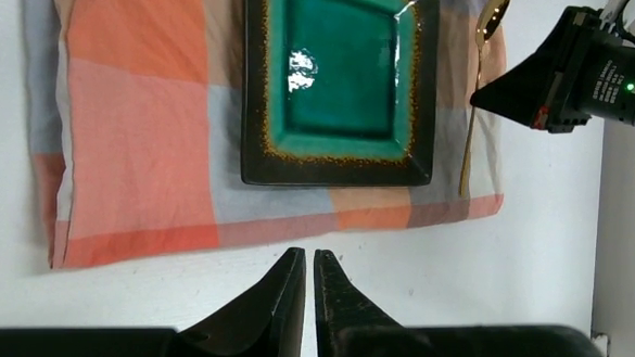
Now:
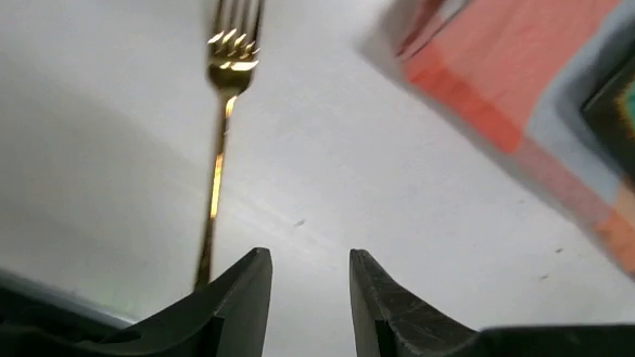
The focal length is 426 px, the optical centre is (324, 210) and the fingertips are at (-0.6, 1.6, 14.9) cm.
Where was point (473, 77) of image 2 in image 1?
[142, 221]
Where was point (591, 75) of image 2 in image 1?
[234, 149]
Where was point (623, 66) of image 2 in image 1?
[243, 130]
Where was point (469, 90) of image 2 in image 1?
[145, 233]
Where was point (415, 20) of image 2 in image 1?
[46, 232]
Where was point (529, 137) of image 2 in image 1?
[223, 222]
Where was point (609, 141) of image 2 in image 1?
[287, 178]
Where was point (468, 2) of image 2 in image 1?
[74, 196]
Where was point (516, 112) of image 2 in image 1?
[198, 215]
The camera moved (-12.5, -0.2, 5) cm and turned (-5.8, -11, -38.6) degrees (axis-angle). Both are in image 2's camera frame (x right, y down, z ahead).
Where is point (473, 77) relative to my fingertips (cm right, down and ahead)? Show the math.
Same point in image 1: (142, 221)
Lens distortion: small
Without the rotation = (142, 221) rotated by (5.8, 11, 38.6) degrees = (270, 96)
Shift in x = 270 − 473 = -203 px
Pixels from centre = 270 − 324 = -54 px
Depth = (focal length × move right − pixels from centre × move ahead) ÷ shift = (426 × (-12.5) − (-54) × 5) ÷ (-203) = (-5325 − (-270)) ÷ (-203) = -5055 ÷ (-203) = 24.9 cm
Right of the camera = (x − centre x) × depth ÷ focal length = (473 − 324) × 24.9 ÷ 426 = 8.7 cm
Down from the camera = (y − centre y) × depth ÷ focal length = (77 − 210) × 24.9 ÷ 426 = -7.8 cm
From the fingertips = (right, down, depth) − fingertips = (8.7, -7.8, 24.9) − (-0.6, 1.6, 14.9) = (9.3, -9.4, 10.0) cm
Would the fingertips close on that exact spot? no
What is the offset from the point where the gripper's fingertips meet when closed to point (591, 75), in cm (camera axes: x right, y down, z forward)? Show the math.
Same point in image 1: (234, 149)
Lens distortion: small
Without the rotation = (234, 149) rotated by (5.8, 11, 38.6) degrees = (382, 91)
Shift in x = 382 − 591 = -209 px
Pixels from centre = 382 − 324 = 58 px
Depth = (focal length × move right − pixels from centre × move ahead) ÷ shift = (426 × (-12.5) − 58 × 5) ÷ (-209) = (-5325 − 290) ÷ (-209) = -5615 ÷ (-209) = 26.9 cm
Right of the camera ≈ 17.1 cm
Down from the camera ≈ -8.6 cm
From the fingertips = (right, down, depth) − fingertips = (17.1, -8.6, 26.9) − (-0.6, 1.6, 14.9) = (17.7, -10.2, 12.0) cm
Would the fingertips close on that exact spot? no
